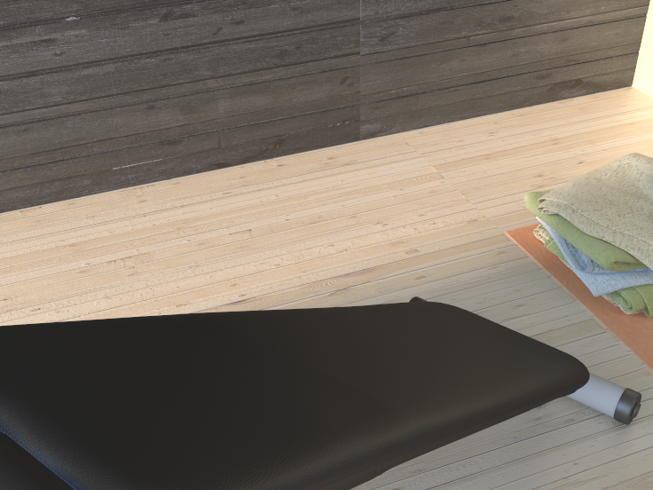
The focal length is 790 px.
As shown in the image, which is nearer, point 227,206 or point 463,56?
point 227,206

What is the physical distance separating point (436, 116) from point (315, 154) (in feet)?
1.42

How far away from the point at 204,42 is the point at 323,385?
148 cm

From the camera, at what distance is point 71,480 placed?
555mm

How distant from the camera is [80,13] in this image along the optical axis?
6.49ft

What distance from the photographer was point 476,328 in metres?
1.45

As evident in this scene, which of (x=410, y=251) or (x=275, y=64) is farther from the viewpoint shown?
(x=275, y=64)

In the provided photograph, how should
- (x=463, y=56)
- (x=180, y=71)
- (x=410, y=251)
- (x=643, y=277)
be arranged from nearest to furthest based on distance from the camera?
(x=643, y=277) < (x=410, y=251) < (x=180, y=71) < (x=463, y=56)

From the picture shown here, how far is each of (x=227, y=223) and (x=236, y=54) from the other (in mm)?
479

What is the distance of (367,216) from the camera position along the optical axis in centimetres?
212

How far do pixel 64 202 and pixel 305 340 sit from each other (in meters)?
1.41

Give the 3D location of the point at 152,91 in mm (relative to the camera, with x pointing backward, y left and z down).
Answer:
(-2155, 480, -421)

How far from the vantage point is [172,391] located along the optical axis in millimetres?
730

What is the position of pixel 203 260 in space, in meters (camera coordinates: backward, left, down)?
(-1.97, 0.31, 0.04)

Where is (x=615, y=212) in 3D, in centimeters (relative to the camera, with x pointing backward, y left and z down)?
(-181, -66, -7)

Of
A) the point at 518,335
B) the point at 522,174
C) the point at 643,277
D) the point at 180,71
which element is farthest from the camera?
the point at 522,174

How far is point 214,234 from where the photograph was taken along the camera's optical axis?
2063 mm

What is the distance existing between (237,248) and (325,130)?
23.3 inches

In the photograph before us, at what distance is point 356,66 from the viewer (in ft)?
7.71

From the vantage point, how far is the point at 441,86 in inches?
98.3

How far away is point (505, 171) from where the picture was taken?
2.31 meters

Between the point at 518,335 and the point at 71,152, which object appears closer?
the point at 518,335

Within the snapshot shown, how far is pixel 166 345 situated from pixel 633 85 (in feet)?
7.88
